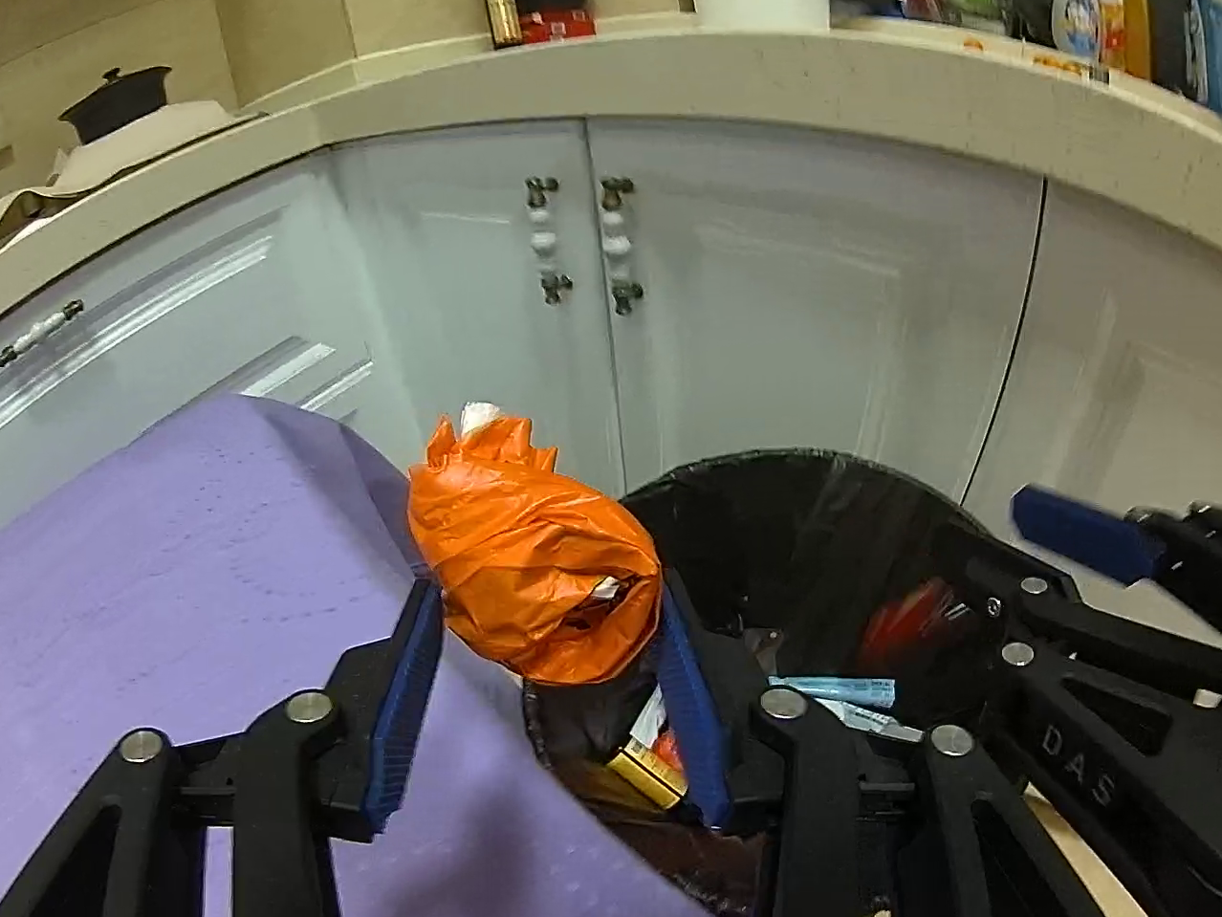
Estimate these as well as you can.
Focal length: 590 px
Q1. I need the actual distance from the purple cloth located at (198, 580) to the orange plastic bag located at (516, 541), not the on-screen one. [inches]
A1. Approximately 8.2 inches.

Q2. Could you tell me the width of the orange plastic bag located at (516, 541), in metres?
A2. Approximately 0.037 metres.

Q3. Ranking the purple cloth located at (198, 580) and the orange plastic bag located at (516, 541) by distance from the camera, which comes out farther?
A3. The purple cloth.

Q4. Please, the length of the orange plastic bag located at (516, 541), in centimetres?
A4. Approximately 5.4 centimetres.

